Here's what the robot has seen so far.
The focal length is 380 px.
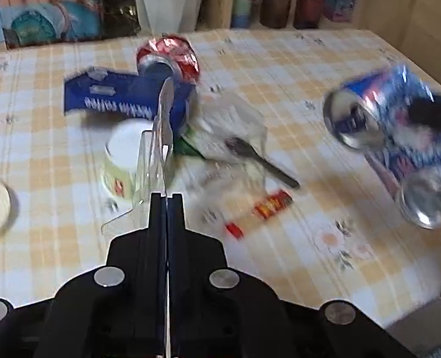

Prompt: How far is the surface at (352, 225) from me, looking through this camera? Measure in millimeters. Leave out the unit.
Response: 417

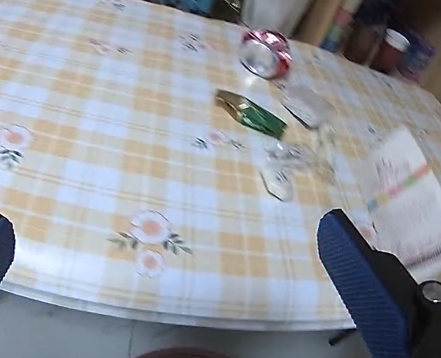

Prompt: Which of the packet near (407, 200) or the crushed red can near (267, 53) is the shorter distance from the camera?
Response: packet

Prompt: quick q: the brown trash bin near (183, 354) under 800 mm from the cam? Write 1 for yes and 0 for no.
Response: 1

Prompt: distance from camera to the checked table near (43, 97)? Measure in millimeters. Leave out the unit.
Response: 408

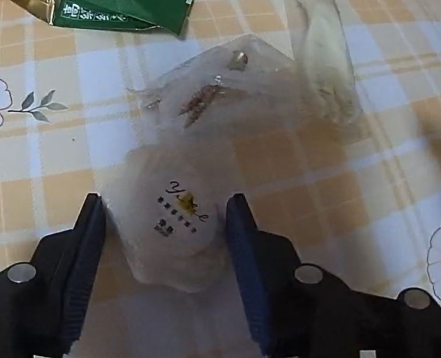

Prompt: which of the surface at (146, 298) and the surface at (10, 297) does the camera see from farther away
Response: surface at (146, 298)

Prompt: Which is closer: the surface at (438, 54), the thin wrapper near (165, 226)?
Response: thin wrapper near (165, 226)

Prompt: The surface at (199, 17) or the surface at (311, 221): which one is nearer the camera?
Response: surface at (311, 221)

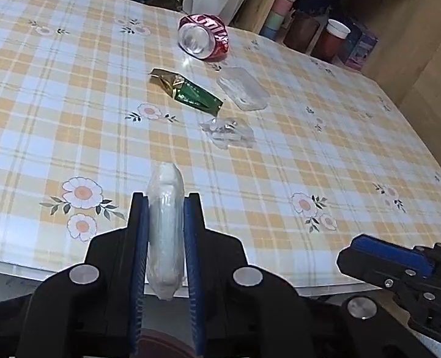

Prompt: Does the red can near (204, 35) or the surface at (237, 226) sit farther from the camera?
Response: red can near (204, 35)

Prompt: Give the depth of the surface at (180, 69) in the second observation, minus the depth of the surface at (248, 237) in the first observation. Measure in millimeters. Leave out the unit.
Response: 160

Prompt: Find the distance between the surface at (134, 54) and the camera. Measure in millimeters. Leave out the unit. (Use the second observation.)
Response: 533

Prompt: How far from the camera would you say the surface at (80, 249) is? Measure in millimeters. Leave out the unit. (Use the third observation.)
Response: 91

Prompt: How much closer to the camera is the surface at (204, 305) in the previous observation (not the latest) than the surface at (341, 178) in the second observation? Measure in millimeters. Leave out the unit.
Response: 379

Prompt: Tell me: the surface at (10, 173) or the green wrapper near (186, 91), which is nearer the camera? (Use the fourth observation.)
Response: surface at (10, 173)

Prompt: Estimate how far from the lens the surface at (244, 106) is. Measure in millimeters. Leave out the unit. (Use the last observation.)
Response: 561

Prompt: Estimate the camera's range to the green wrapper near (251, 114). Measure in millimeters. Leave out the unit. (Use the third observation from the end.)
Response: 508

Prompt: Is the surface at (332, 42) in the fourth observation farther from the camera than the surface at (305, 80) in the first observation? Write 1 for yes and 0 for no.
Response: 1

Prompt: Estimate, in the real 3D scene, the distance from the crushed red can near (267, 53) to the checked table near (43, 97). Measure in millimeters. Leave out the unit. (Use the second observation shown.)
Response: 354

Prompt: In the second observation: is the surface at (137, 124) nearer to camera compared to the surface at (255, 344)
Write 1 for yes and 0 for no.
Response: 1

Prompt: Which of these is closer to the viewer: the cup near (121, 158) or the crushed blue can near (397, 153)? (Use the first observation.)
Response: crushed blue can

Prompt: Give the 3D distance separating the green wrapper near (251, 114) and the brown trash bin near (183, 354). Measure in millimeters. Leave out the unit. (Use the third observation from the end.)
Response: 355

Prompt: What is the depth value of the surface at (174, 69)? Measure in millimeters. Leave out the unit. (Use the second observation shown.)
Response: 545

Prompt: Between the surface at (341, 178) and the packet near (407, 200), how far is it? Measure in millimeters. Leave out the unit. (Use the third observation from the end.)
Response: 249

